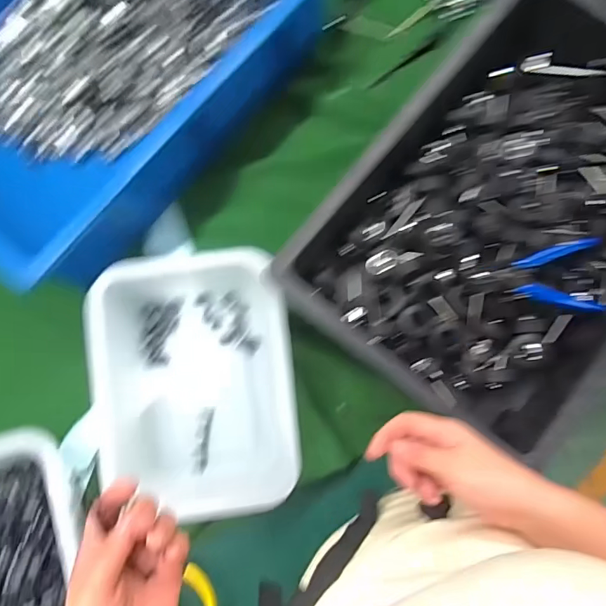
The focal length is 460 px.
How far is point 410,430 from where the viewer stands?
33.8cm

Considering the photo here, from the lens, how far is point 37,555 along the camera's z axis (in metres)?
0.438

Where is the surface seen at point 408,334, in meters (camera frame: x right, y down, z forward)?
(0.115, 0.038, 0.475)

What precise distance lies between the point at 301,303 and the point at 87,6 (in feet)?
1.357

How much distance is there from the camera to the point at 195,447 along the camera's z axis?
48.9 cm

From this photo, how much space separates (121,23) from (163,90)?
8.3cm

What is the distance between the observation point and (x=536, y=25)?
61.1 centimetres

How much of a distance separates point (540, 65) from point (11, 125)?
23.87 inches

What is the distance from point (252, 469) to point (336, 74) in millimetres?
471

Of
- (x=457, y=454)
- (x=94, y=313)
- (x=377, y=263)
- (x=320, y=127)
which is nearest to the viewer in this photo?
(x=457, y=454)

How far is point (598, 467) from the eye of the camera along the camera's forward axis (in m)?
1.237

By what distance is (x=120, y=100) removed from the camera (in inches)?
22.28

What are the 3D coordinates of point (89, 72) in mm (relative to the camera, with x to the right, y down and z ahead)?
(-235, -252, 566)

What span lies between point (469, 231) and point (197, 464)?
1.286 ft

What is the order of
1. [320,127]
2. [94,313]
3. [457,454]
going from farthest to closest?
[320,127]
[94,313]
[457,454]

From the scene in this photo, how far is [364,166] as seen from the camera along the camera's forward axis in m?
0.449

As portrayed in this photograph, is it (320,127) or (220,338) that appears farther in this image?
(320,127)

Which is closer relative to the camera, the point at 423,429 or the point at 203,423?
the point at 423,429

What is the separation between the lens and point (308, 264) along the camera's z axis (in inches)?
18.18

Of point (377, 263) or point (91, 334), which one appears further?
point (377, 263)

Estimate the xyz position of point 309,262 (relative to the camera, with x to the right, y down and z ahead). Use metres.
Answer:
(0.010, -0.036, 0.462)

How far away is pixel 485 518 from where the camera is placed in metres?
0.303

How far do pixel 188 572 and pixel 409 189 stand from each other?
468mm
